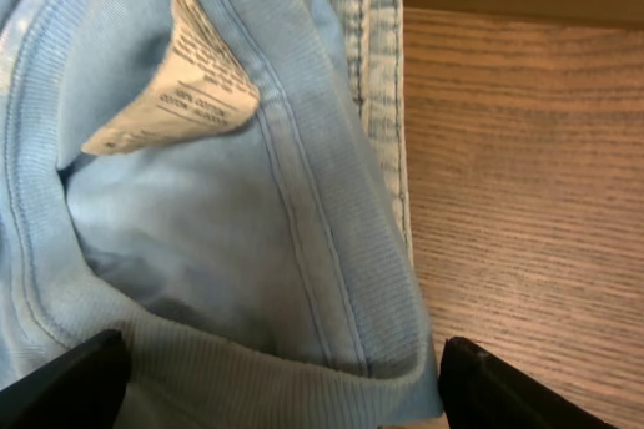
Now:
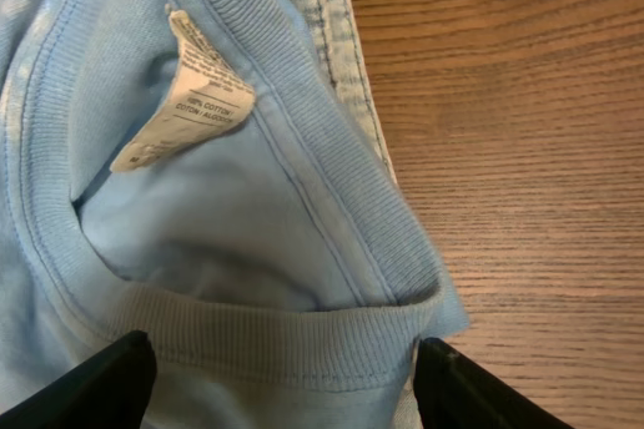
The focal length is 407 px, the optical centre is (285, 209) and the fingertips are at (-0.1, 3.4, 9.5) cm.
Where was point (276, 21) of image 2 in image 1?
[297, 21]
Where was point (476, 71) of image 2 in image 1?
[529, 116]
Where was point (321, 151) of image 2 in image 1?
[323, 176]
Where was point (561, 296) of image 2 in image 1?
[568, 384]
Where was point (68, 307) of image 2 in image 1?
[23, 281]
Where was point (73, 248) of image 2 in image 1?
[51, 218]
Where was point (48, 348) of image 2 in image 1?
out of view
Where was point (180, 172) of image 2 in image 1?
[169, 165]
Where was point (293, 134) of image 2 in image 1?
[297, 150]
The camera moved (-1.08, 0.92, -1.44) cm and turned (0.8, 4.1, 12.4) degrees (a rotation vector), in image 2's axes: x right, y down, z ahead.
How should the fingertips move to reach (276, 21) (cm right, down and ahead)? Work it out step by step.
Match in image 1: (297, 21)
Lens distortion: small
Corrected for the turn = (297, 21) rotated by (-0.8, -4.1, -12.4) degrees = (228, 32)
Shift in x = 228 - 276 = -48 px
Pixels from centre = 228 - 285 = -57 px
Depth = (focal length * move right - pixels from centre * move ahead) / shift = (407 * (-1.08) - (-57) * (-1.44)) / (-48) = (-439.56 - 82.08) / (-48) = -521.64 / (-48) = 10.9 cm
Right of the camera = (x - centre x) * depth / focal length = (276 - 285) * 10.9 / 407 = -0.2 cm
Down from the camera = (y - centre y) * depth / focal length = (21 - 209) * 10.9 / 407 = -5.0 cm
From the fingertips = (right, down, depth) - fingertips = (-0.2, -5.0, 10.9) - (-0.1, 3.4, 9.5) = (-0.1, -8.4, 1.4) cm
Between the fingers? no
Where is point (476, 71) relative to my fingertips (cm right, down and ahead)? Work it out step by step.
Match in image 1: (529, 116)
Lens distortion: small
Corrected for the turn = (529, 116) rotated by (-0.8, -4.1, -12.4) degrees = (467, 80)
Shift in x = 467 - 476 = -9 px, too small to triangulate
Depth ~ 21.6 cm
Right of the camera = (x - centre x) * depth / focal length = (476 - 285) * 21.6 / 407 = 10.1 cm
Down from the camera = (y - centre y) * depth / focal length = (71 - 209) * 21.6 / 407 = -7.3 cm
From the fingertips = (right, down, depth) - fingertips = (10.1, -7.3, 21.6) - (-0.1, 3.4, 9.5) = (10.2, -10.7, 12.1) cm
Between the fingers? no
